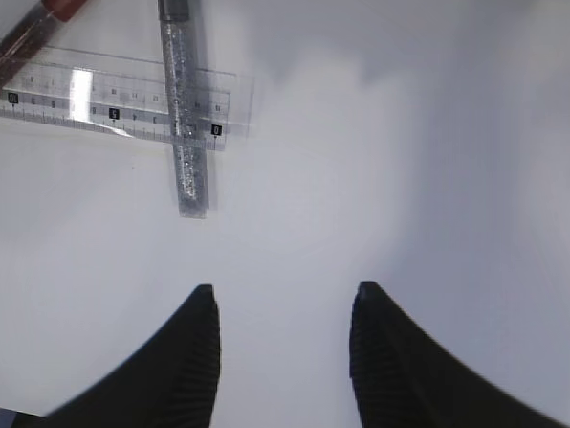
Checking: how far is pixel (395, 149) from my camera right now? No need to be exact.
About 24 cm from the camera.

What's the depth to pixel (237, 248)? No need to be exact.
Depth: 26 cm.

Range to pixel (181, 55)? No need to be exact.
22 cm from the camera.

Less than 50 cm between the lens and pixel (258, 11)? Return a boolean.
true

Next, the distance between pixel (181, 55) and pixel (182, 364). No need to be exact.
approx 17 cm

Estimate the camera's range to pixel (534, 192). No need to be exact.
24 cm from the camera.

